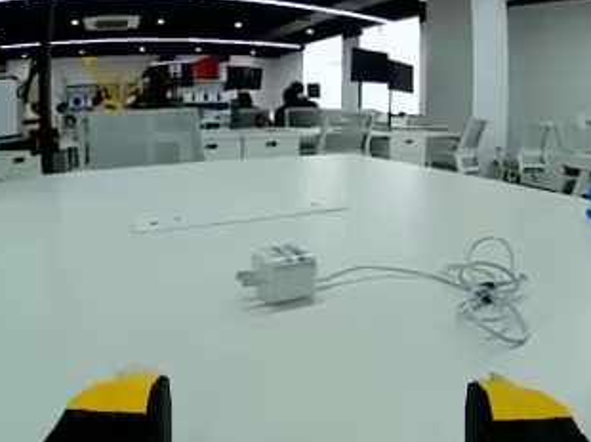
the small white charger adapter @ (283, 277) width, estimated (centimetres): 5.7
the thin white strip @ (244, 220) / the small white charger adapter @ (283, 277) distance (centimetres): 24.9
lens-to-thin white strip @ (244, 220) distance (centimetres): 52.1
